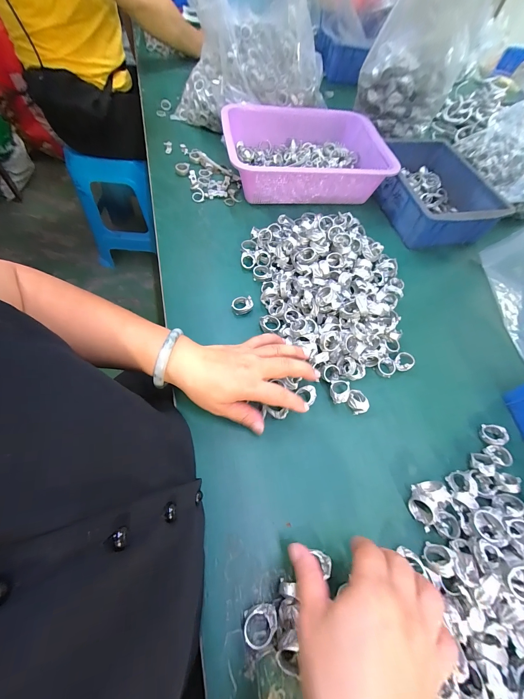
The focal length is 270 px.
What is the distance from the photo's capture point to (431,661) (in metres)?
0.17

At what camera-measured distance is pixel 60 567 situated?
4.87 inches

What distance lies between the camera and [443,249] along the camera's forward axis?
0.51 metres

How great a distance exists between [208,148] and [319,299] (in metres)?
0.49

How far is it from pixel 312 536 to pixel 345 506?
0.04 meters

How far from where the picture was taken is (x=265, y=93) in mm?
543

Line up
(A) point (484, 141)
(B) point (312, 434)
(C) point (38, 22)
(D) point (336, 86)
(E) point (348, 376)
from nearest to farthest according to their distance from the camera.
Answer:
(B) point (312, 434) → (E) point (348, 376) → (A) point (484, 141) → (C) point (38, 22) → (D) point (336, 86)

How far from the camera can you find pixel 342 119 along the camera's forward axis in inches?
22.57

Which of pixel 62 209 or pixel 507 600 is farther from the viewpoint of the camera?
pixel 62 209

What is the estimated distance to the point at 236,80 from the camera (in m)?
0.54

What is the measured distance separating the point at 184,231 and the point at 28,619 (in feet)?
1.57

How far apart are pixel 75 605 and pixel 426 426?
0.36 metres

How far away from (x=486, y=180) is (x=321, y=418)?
23.02 inches

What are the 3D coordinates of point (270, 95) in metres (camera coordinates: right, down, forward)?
(0.017, -0.512, 0.541)

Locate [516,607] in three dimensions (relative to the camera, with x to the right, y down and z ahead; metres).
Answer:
(0.218, 0.221, 0.230)

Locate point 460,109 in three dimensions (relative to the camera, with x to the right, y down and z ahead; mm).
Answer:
(546, -660, 739)

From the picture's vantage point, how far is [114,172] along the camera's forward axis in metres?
0.96

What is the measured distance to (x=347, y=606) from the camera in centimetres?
17.0

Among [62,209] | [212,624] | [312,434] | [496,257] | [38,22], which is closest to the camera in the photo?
[212,624]

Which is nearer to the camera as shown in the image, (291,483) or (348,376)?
(291,483)

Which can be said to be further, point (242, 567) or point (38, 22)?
point (38, 22)

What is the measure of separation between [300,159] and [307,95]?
0.504 feet

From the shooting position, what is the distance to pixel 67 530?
13.0 cm
